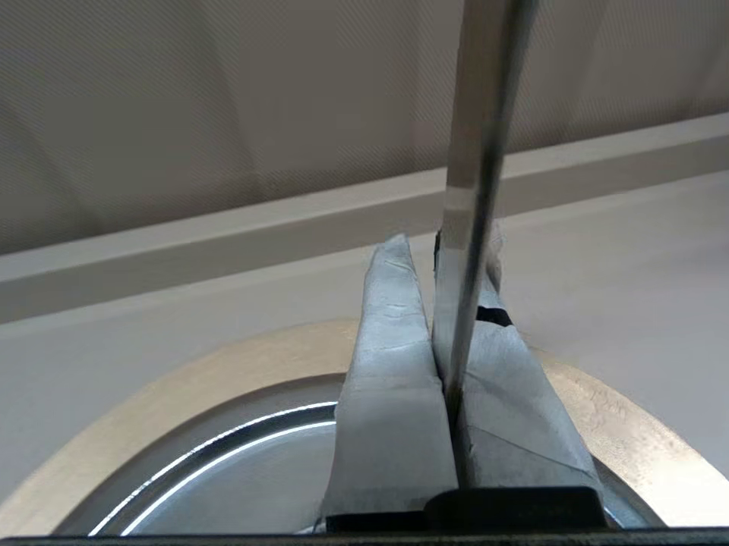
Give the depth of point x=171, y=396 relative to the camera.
19.9 cm.
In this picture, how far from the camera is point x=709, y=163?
25.9 cm.
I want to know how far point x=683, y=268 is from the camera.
23.1 cm.
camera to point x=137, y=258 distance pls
22.9 cm.
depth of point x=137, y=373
22.1 cm.
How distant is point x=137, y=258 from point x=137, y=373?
5.2 cm.
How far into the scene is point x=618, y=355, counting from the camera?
20.9 cm.
